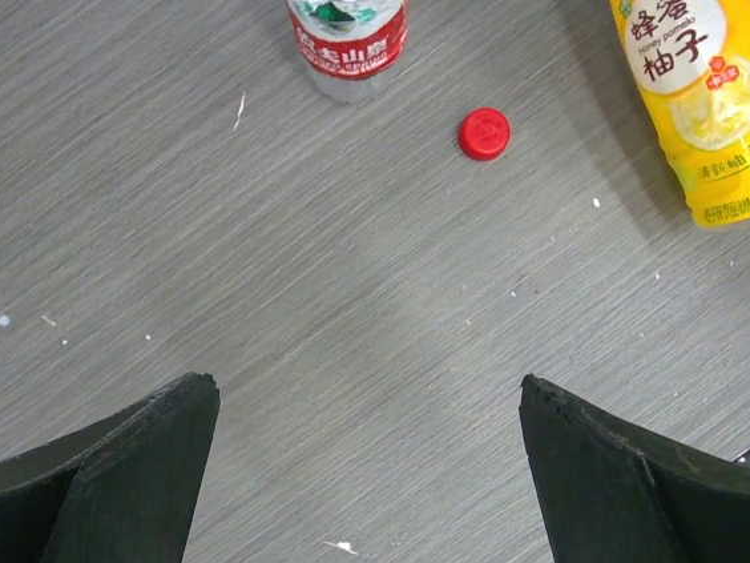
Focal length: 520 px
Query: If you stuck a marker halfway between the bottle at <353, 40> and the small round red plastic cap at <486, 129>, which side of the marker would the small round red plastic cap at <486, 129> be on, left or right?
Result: right
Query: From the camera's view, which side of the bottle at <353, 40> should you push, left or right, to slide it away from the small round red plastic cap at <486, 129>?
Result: right
